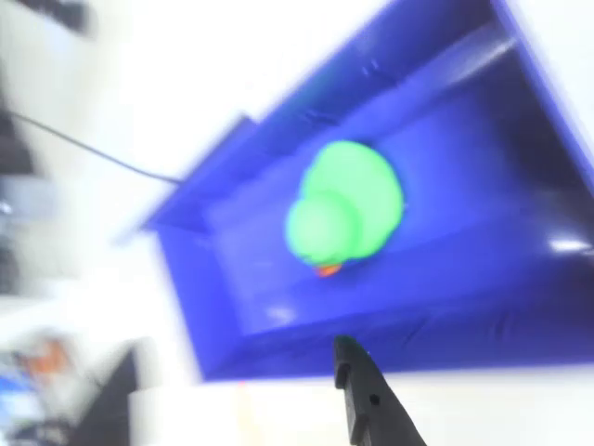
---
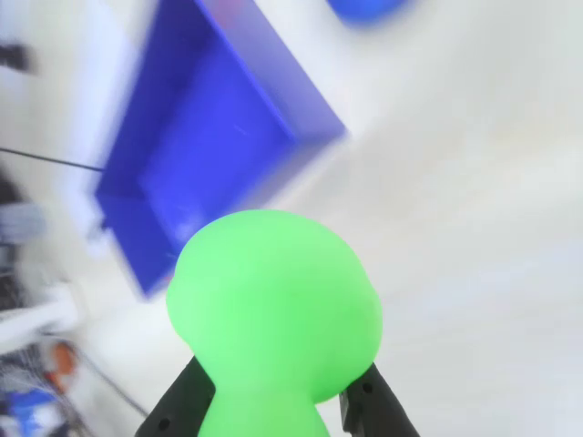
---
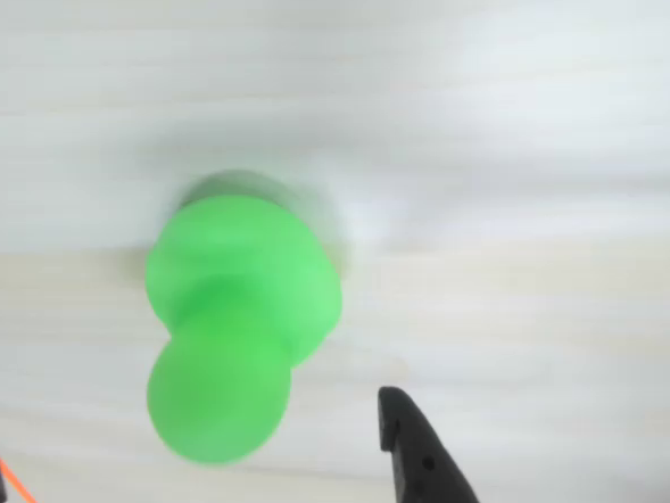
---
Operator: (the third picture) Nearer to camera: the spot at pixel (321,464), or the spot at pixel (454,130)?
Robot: Should be the spot at pixel (454,130).
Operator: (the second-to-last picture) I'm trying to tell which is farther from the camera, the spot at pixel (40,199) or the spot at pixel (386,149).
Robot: The spot at pixel (40,199) is the farther one.
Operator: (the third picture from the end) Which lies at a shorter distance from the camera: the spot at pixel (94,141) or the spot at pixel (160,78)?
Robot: The spot at pixel (160,78) is closer.
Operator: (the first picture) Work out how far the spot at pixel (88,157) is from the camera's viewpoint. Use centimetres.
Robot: It's roughly 44.0 cm from the lens.
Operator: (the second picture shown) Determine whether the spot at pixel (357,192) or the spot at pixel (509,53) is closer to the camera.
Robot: The spot at pixel (509,53) is the nearer one.
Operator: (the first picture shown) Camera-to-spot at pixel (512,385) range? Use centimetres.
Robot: 15.1 cm or so.
